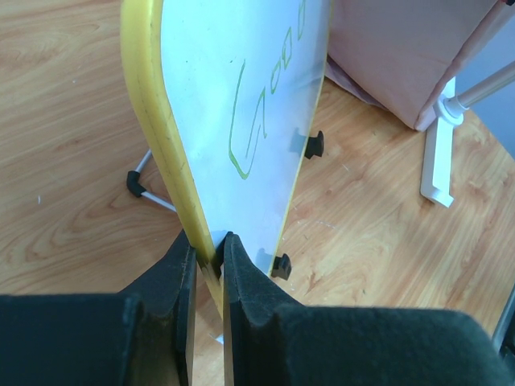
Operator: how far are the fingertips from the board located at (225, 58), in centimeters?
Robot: 7.5
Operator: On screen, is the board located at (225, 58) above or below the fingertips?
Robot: above
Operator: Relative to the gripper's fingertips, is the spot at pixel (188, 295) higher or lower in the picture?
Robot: lower
